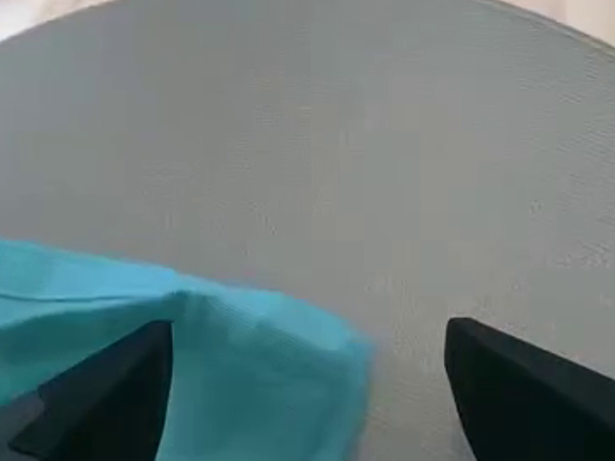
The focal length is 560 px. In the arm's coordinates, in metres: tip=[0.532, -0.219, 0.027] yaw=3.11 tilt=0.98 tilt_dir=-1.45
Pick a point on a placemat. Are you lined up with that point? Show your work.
Placemat: at (530, 163)
Going straight down, the gripper lands at: (324, 384)
Offset right in the image ~ 0.059 m
Offset up in the image ~ 0.058 m
Image right, in the arm's axes = (cos(yaw), sin(yaw)) = (cos(3.11), sin(3.11)) = (-1.000, 0.032)
Image up, in the arm's axes = (-sin(yaw), cos(yaw)) = (-0.032, -1.000)
Move = offset right * image right + offset up * image up = 0.059 * (-1.000, 0.032) + 0.058 * (-0.032, -1.000) = (-0.061, -0.056) m
Goal = tip + move = (0.532, -0.219) + (-0.061, -0.056) = (0.471, -0.275) m
Distance to move = sqrt((-0.061)**2 + (-0.056)**2) = 0.083 m
Lined up (within 0.02 m)? 0.083 >= 0.02, so no
